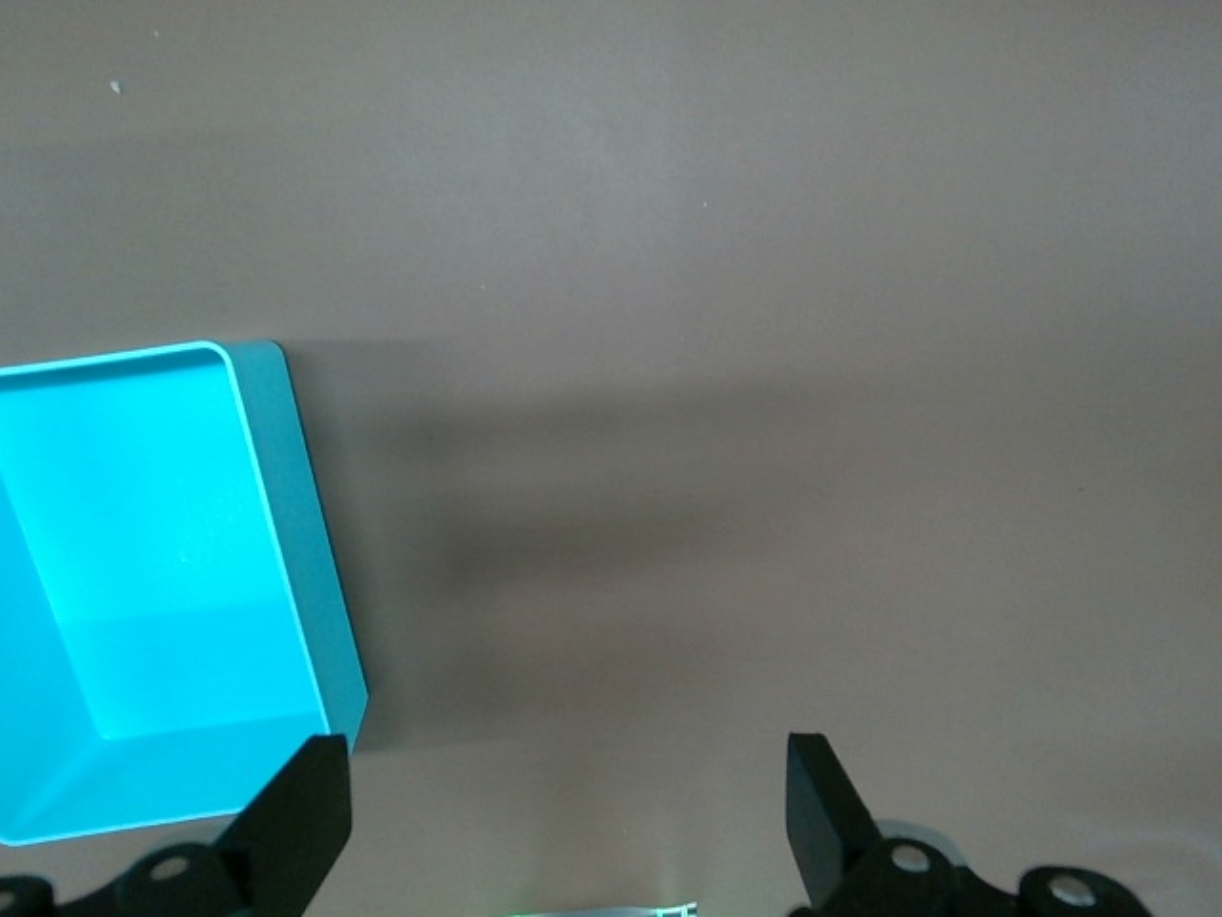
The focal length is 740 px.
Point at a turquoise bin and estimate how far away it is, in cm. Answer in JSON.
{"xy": [176, 635], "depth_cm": 57.9}
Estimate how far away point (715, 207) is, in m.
0.511
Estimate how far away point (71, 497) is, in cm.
54.4
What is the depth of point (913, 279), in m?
0.532
